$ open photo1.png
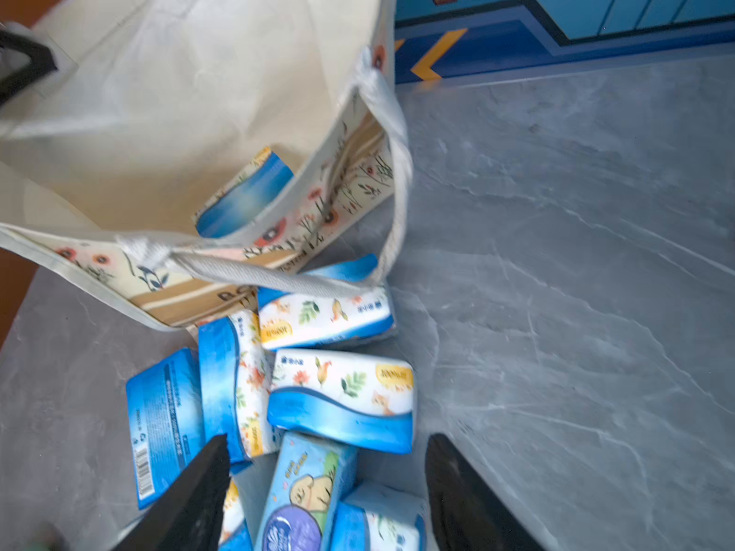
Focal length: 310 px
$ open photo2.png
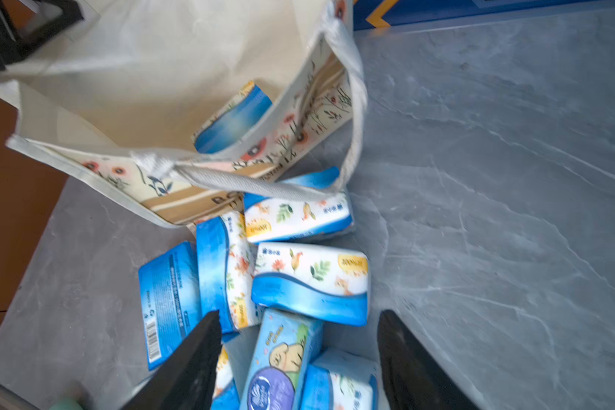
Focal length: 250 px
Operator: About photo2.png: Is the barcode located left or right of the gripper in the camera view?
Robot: Left
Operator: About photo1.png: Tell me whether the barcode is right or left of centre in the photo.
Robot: Left
